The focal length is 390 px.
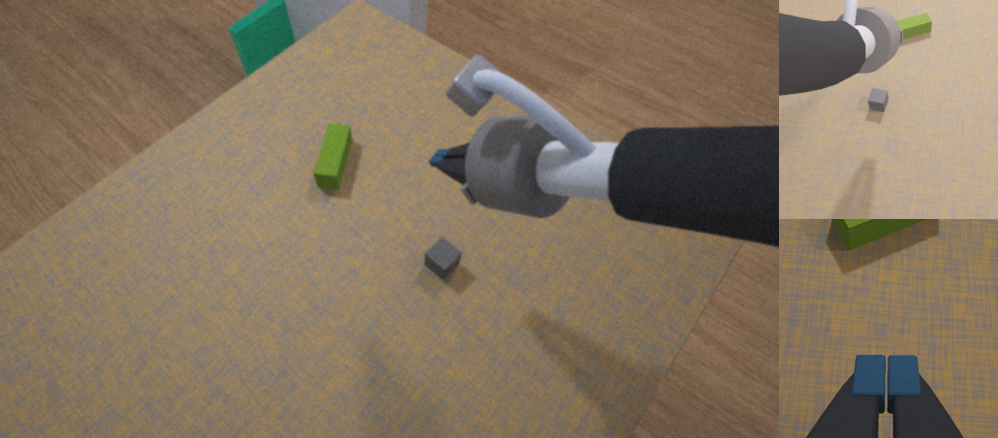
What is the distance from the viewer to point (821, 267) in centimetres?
32.4

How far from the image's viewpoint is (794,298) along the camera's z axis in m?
0.312

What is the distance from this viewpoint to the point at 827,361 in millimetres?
297

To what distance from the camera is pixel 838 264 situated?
327mm

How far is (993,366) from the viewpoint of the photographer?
30.9cm

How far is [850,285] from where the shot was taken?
32.1cm

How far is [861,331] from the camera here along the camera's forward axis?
12.13 inches
